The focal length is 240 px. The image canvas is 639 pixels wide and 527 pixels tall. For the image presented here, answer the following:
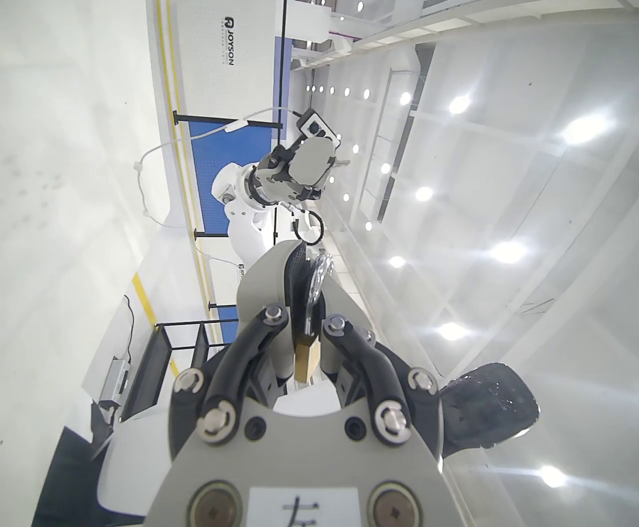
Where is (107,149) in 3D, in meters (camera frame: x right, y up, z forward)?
(-0.307, 0.172, 0.342)

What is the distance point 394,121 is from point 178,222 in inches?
188.20

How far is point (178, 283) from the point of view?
276.6 cm

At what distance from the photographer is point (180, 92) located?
2561 mm

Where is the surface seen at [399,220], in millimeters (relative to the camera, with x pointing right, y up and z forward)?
(1861, 905, 4989)

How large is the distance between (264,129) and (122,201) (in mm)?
2865

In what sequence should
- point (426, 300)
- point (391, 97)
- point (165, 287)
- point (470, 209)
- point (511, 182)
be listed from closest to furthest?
1. point (165, 287)
2. point (511, 182)
3. point (470, 209)
4. point (426, 300)
5. point (391, 97)

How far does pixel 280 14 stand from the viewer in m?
2.27

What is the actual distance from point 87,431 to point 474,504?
5195 millimetres

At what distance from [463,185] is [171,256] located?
14.753 feet

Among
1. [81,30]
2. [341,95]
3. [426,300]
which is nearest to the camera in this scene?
[81,30]

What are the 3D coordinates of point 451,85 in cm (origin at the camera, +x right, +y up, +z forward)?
(245.7, 311.8, 396.3)

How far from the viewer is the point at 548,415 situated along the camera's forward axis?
2.61 meters

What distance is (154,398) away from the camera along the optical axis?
1.88m

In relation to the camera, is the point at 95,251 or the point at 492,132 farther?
the point at 492,132

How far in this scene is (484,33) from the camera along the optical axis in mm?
3414

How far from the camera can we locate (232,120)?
9.129ft

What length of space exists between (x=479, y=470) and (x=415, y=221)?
4.16 meters

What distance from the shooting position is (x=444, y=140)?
4126 mm

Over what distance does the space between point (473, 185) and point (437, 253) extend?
127.0 centimetres

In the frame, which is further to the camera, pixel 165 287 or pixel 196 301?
pixel 196 301

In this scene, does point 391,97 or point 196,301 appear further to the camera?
point 391,97

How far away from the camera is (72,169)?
0.27 metres
